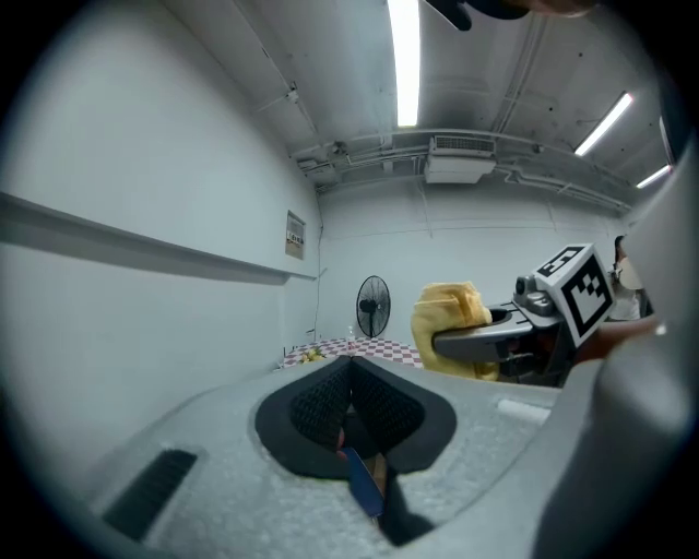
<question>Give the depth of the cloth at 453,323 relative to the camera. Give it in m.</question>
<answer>0.155 meters</answer>
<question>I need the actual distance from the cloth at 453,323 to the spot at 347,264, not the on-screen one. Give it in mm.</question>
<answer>2499 millimeters</answer>
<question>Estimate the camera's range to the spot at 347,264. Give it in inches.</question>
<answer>103.9 inches</answer>
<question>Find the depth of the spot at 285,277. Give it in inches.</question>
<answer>79.9 inches</answer>
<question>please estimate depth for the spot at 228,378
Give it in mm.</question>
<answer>1073 millimeters</answer>
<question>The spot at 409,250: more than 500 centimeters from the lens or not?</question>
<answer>no</answer>
